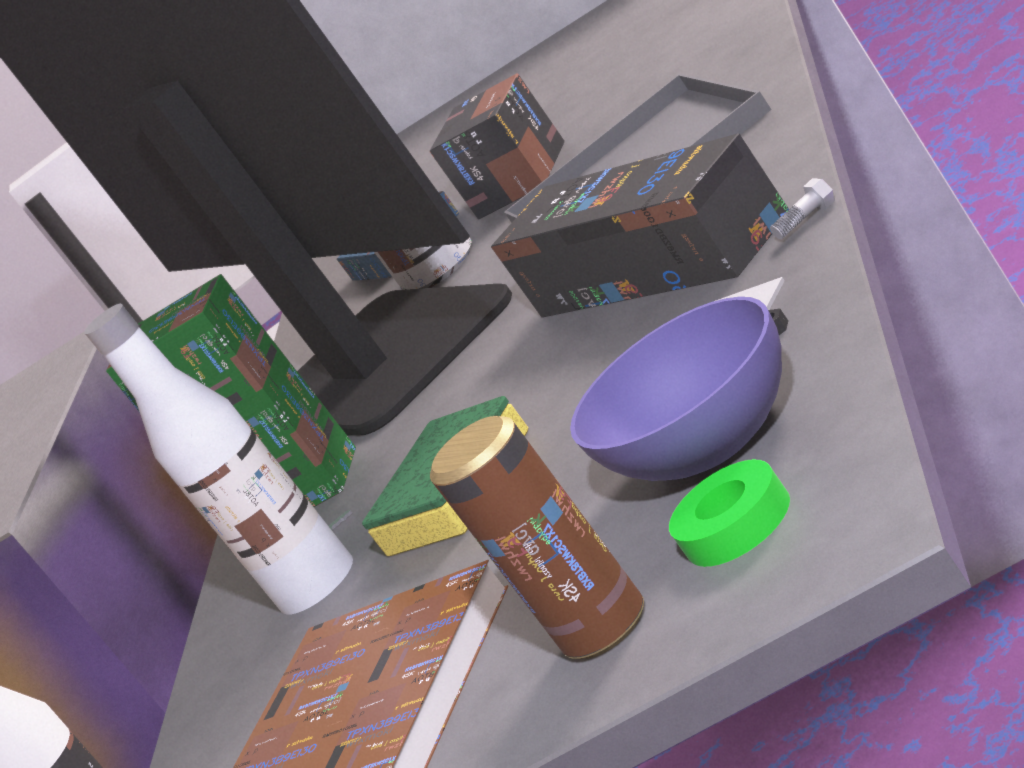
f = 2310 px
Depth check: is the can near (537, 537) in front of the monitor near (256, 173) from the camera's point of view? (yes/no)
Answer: Yes.
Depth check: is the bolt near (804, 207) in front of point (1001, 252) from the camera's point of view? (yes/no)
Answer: Yes.
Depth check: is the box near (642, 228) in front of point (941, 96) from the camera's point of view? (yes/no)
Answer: Yes.
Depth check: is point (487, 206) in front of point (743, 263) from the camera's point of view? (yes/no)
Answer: No.
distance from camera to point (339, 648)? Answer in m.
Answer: 1.38 m.
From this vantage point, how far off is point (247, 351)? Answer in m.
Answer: 1.63 m.
